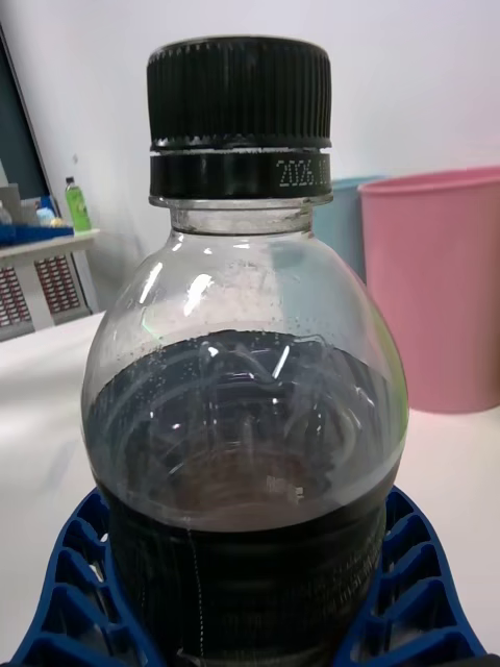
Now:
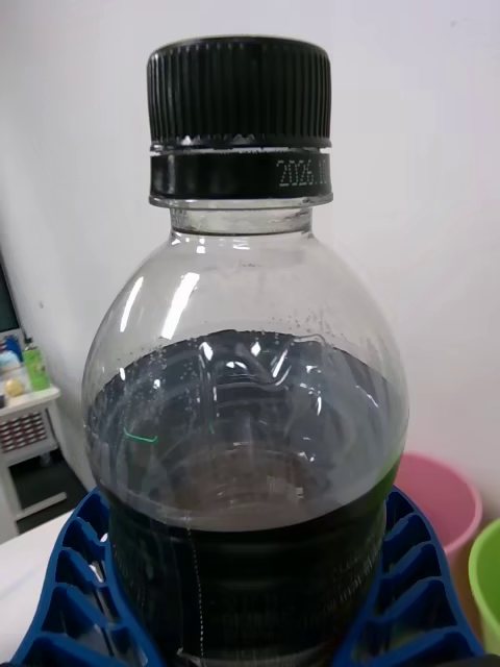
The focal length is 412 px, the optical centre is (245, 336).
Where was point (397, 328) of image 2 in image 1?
[486, 41]
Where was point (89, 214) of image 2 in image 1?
[137, 20]
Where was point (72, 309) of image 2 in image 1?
[112, 149]
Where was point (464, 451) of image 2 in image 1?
out of view
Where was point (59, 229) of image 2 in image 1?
[100, 53]
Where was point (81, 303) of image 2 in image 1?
[123, 139]
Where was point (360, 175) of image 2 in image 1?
out of view
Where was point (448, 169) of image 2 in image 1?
out of view
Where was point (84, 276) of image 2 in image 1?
[128, 104]
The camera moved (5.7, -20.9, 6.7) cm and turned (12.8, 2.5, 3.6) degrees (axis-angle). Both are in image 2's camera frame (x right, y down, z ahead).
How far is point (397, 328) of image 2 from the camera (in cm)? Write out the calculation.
In image 1: (486, 41)
Lens distortion: too large to triangulate
Estimated depth ≈ 41.8 cm
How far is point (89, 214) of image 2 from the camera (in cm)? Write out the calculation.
In image 1: (137, 20)
Lens distortion: too large to triangulate
Estimated depth ≈ 110.6 cm
